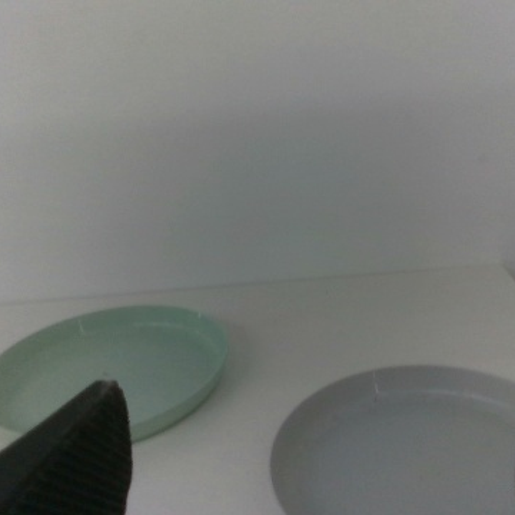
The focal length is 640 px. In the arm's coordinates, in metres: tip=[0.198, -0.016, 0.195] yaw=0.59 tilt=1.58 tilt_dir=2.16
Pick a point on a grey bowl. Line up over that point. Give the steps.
Grey bowl: pixel (419, 438)
Spot straight below the gripper: below the image
Gap right in the image ≈ 0.061 m
Gap up in the image ≈ 0.255 m
Image right, in the arm's axes = (cos(yaw), sin(yaw)) = (cos(0.59), sin(0.59)) = (0.831, 0.556)
Image up, in the arm's axes = (-sin(yaw), cos(yaw)) = (-0.556, 0.831)
Move = gap right · image right + gap up · image up = 0.061 · (0.831, 0.556) + 0.255 · (-0.556, 0.831) = (-0.091, 0.246) m
Goal = tip + move = (0.198, -0.016) + (-0.091, 0.246) = (0.107, 0.230) m
Length of the move = √((-0.091)² + 0.246²) = 0.262 m
Already lined up (within 0.02 m)? 0.262 ≥ 0.02, so no
